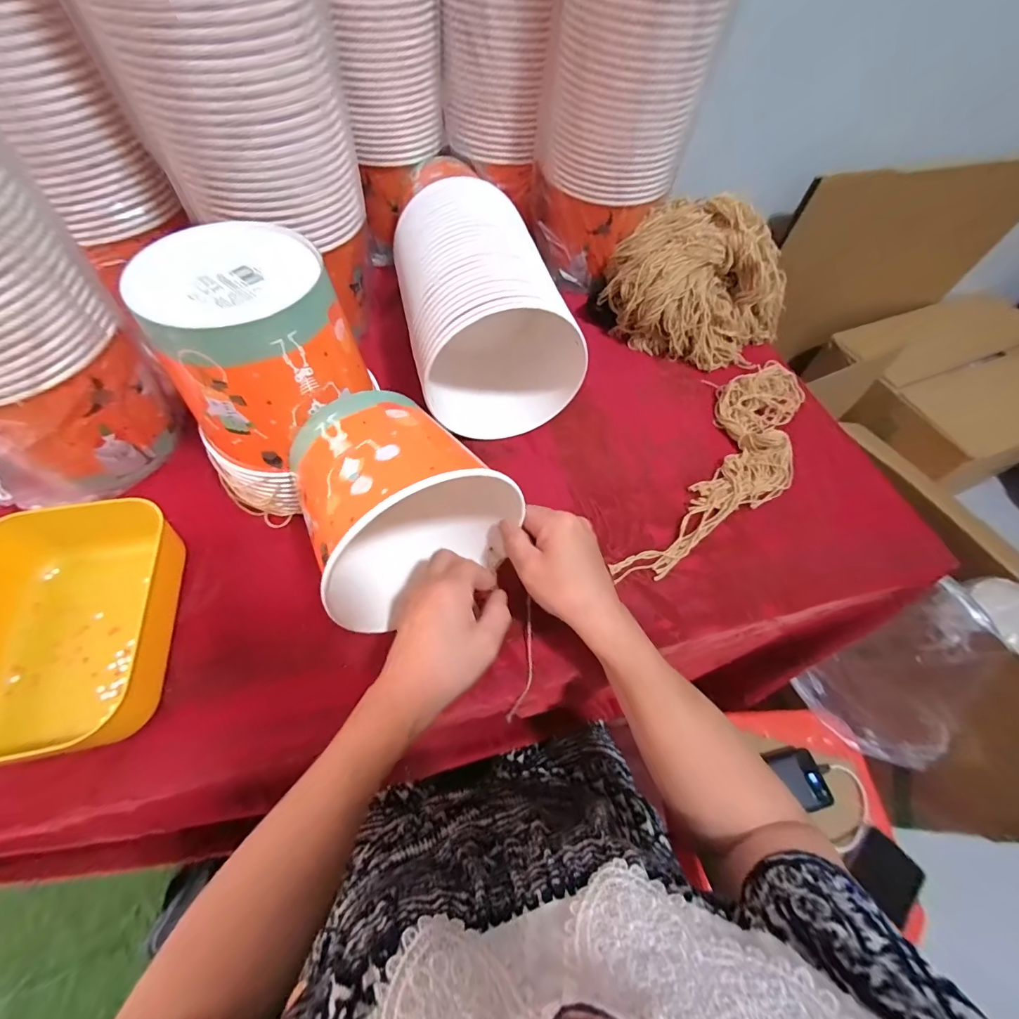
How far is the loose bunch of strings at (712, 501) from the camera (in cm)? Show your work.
Edges: (785, 366), (655, 580)
Physical span ≈ 27.4 cm
Apparent span = √((785 − 655)² + (580 − 366)²) = 250 px
Focal length ≈ 440 px
Depth = focal length × physical span ÷ apparent span = 440 × 27.4 ÷ 250 = 48.2 cm
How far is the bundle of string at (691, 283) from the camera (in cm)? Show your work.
Edges: (600, 292), (785, 291)
Physical span ≈ 23.8 cm
Apparent span = √((785 − 600)² + (292 − 291)²) = 185 px
Depth = focal length × physical span ÷ apparent span = 440 × 23.8 ÷ 185 = 56.6 cm
